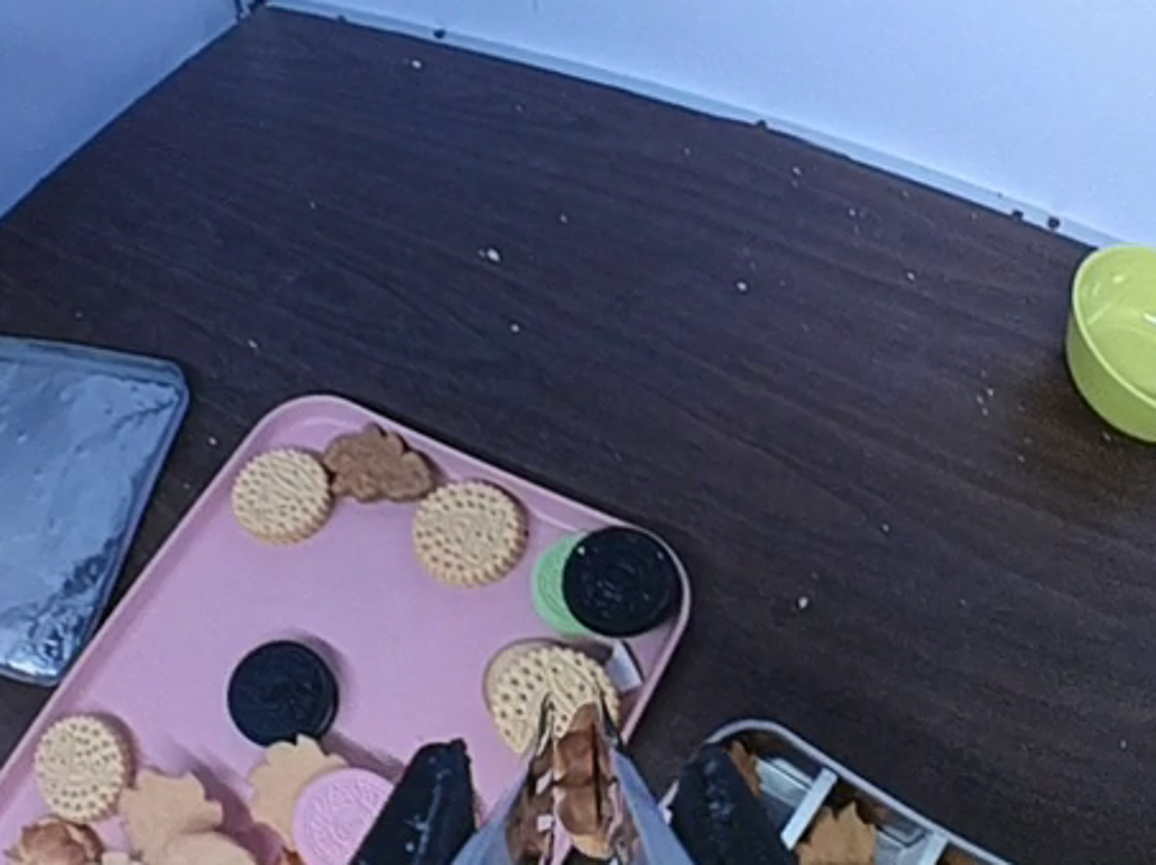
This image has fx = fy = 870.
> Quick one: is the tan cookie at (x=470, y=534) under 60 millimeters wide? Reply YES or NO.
YES
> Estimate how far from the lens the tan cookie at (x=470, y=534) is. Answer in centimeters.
35.8 centimeters.
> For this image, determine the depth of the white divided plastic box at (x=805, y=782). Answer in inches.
About 10.2 inches from the camera.
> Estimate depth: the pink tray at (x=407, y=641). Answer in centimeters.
The pink tray at (x=407, y=641) sits about 33.8 centimeters away.
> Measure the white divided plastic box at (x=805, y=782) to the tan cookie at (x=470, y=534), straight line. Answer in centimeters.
I get 17.0 centimeters.
